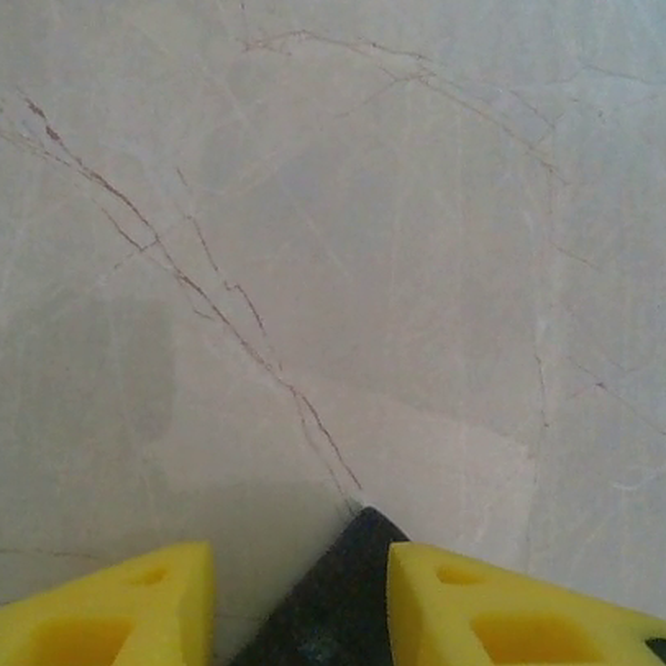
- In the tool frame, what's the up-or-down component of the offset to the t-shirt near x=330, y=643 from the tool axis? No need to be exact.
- 1 centimeter down
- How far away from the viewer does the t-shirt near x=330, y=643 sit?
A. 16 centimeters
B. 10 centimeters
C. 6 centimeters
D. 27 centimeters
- B
